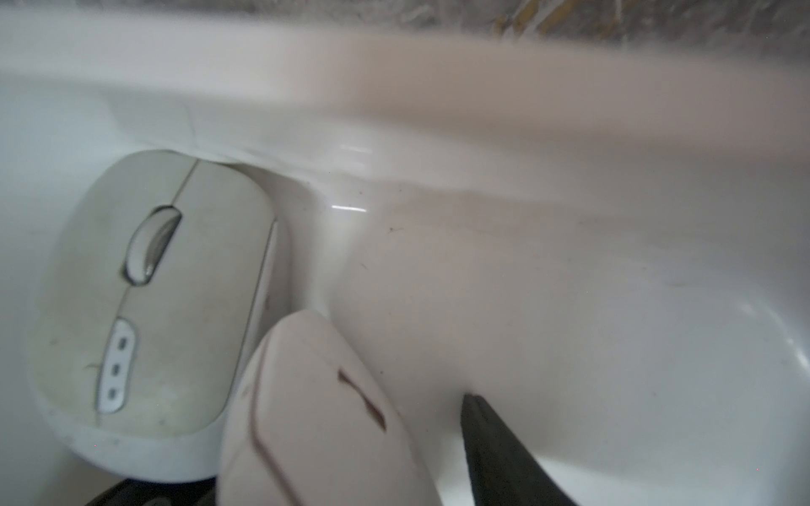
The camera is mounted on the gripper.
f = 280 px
Tell me if the small white mouse at pixel (161,296) is further right than the fingers. nope
Which one, up or down in the camera frame, makes the tool point straight at the small white mouse at pixel (161,296)? up
